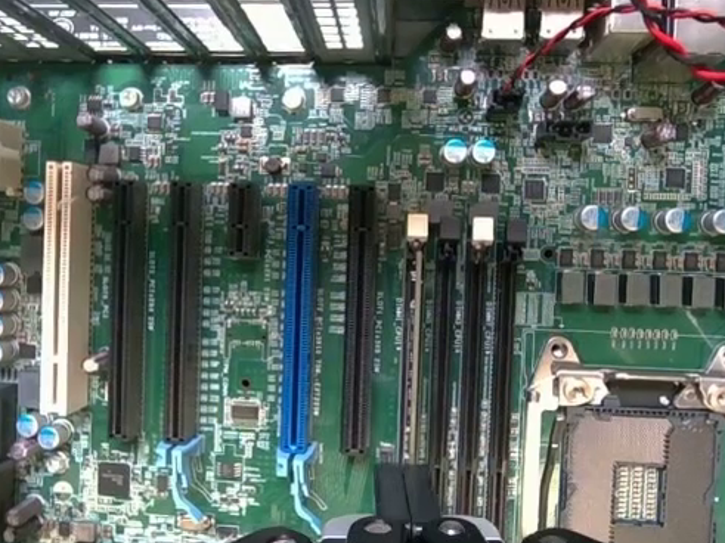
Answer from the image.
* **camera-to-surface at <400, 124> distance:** 7.9 inches
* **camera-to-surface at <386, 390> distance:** 7.9 inches
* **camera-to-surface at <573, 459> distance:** 7.8 inches
